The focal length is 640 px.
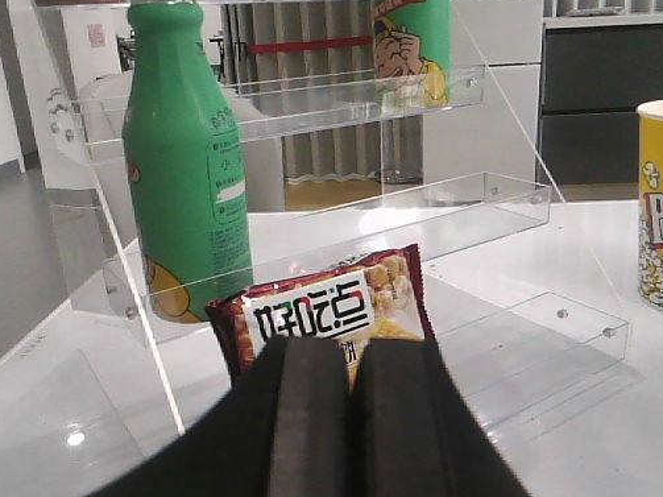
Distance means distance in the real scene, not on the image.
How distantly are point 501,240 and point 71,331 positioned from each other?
47.9 centimetres

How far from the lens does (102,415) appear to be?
481 mm

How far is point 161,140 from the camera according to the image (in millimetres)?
351

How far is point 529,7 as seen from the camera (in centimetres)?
301.4

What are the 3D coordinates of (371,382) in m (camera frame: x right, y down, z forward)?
(0.006, 0.020, 0.098)

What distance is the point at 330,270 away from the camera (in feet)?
1.252

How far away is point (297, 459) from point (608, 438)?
1.288 feet

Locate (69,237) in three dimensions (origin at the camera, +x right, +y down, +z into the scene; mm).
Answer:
(-208, -9, 525)

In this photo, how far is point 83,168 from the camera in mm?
397

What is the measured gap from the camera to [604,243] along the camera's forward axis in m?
0.739

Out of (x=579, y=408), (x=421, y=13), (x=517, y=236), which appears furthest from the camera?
(x=517, y=236)

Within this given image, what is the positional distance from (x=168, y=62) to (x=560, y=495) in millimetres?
325

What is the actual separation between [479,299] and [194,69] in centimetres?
37.2

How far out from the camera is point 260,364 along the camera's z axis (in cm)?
10.4

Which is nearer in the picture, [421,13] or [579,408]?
[579,408]

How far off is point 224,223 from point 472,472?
1.013 feet

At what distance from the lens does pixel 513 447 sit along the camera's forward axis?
412mm

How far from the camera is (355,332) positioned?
0.380 metres

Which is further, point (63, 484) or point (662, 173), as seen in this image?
point (662, 173)

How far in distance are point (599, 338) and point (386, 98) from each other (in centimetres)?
26.5

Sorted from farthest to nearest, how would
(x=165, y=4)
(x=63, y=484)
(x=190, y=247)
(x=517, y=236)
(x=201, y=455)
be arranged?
(x=517, y=236), (x=63, y=484), (x=190, y=247), (x=165, y=4), (x=201, y=455)

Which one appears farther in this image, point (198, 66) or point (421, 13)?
point (421, 13)

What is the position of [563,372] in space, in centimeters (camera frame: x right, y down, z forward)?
(17.7, 9.4, 49.0)
